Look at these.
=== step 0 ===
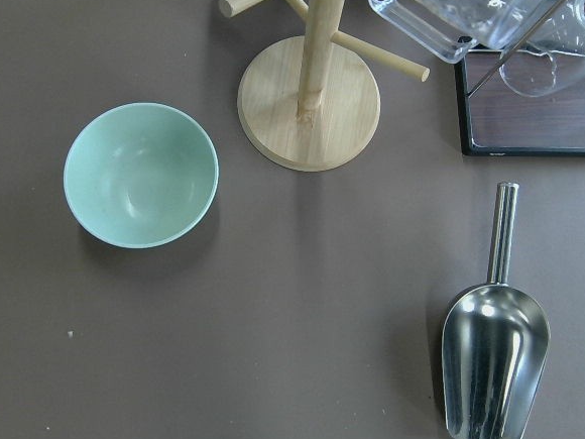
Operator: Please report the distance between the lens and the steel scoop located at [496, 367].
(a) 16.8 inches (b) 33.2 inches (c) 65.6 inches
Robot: (a)
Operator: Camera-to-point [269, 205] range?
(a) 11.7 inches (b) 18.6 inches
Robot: (b)
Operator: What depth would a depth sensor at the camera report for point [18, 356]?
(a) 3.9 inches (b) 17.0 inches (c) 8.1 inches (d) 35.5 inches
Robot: (b)
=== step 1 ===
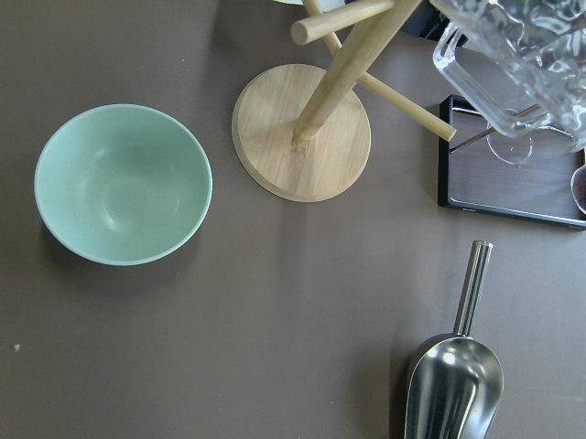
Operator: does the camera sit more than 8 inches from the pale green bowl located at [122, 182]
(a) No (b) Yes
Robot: (b)
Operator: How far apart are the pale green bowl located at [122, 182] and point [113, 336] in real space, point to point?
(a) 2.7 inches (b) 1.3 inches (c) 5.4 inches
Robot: (c)
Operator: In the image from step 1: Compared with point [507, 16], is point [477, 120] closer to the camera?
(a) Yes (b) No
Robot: (b)
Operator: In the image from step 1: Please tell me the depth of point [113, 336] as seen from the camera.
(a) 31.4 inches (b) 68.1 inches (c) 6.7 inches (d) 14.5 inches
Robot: (d)
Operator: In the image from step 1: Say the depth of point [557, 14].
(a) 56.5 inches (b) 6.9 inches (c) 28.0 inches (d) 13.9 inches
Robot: (b)
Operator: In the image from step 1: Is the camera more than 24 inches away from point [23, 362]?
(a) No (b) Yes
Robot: (a)
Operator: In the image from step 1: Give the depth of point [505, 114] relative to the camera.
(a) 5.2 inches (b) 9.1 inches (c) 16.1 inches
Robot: (b)
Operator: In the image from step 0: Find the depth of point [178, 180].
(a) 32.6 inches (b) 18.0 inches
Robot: (b)
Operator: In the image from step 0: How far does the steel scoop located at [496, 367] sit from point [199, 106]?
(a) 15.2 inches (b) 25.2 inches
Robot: (a)
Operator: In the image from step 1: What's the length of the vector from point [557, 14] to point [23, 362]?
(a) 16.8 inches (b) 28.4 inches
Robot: (a)
